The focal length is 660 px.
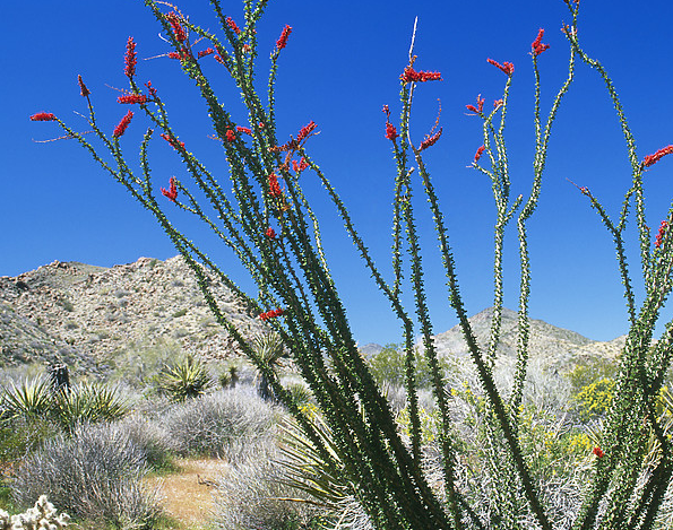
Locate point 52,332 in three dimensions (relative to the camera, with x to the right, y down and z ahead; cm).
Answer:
(-1783, 437, 4596)

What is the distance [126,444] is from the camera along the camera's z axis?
10.8 meters

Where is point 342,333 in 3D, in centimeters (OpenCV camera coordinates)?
(5, 33, 319)

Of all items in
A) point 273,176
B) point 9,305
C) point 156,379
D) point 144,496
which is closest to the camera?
point 273,176

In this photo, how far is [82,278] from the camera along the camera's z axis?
183 ft

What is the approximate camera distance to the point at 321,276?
3.19 metres

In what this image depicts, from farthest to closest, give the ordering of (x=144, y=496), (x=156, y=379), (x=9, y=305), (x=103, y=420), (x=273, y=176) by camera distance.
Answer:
(x=9, y=305)
(x=156, y=379)
(x=103, y=420)
(x=144, y=496)
(x=273, y=176)

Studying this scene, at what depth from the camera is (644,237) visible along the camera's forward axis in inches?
125

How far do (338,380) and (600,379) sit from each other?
11597 millimetres

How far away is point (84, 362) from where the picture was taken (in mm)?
40596

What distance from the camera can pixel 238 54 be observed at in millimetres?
3000

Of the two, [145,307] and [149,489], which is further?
[145,307]

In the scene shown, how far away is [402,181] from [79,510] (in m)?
8.27

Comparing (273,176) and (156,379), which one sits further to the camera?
(156,379)

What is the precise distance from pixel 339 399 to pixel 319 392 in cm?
10

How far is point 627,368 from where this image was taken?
3.09 m

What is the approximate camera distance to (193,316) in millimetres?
46277

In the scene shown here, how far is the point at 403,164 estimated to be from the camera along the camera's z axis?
3154 millimetres

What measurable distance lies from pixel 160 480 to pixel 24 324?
104ft

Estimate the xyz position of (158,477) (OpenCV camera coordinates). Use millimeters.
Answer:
(-3270, 4071, 13348)

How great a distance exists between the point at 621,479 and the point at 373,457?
1.27 metres

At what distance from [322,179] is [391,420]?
3.91 ft

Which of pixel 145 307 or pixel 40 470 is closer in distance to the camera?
pixel 40 470
